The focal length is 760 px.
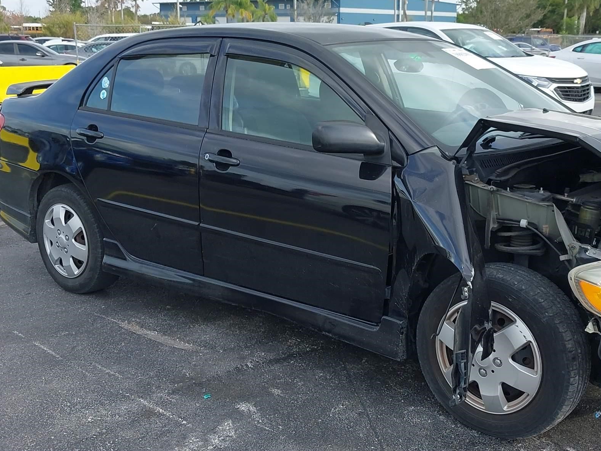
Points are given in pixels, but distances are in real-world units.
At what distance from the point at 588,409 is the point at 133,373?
7.29 feet

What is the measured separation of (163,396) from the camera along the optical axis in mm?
3657

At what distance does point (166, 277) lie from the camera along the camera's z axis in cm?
434

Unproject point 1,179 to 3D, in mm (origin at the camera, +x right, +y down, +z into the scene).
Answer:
(-2066, -315, 5377)

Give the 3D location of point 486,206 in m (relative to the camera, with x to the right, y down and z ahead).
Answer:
(0.80, -0.08, 3.24)

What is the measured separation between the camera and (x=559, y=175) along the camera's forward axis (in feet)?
11.5

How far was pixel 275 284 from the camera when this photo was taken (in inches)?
150

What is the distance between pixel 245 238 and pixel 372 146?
3.17ft

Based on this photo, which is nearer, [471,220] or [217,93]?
[471,220]

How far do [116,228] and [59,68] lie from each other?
1592 centimetres

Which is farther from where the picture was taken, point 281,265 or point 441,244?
point 281,265

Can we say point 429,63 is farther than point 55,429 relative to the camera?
Yes

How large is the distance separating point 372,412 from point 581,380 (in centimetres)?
97

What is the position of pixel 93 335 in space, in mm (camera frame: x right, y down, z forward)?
(-1180, 628, 4412)

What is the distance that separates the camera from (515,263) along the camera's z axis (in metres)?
3.23

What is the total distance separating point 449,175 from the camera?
3115 mm

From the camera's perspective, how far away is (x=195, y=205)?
4.04 meters

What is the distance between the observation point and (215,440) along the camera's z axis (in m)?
3.25

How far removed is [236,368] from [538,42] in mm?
34934

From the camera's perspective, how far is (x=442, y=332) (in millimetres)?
3188

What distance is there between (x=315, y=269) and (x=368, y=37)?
4.38 feet
